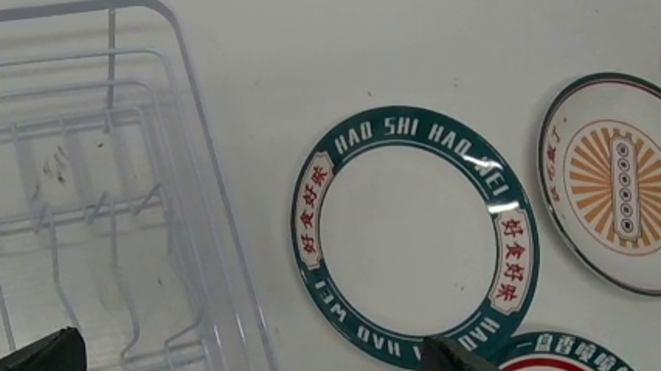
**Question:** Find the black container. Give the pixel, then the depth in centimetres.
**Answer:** No black container in view.

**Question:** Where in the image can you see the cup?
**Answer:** Can't see any cup.

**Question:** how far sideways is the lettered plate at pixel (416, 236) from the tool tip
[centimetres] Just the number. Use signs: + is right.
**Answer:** +11.1

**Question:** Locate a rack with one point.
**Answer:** (13, 208)

